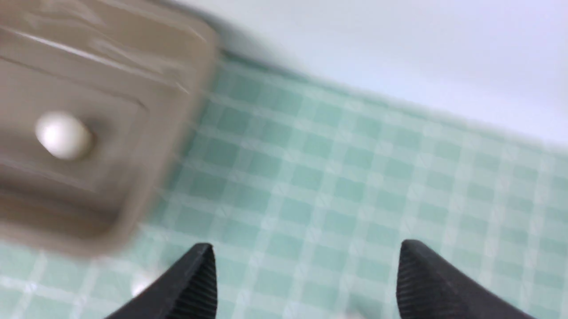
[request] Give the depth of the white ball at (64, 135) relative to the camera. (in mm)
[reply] It's about 376 mm away.
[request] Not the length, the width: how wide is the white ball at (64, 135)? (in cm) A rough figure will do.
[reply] I'd say 4 cm.
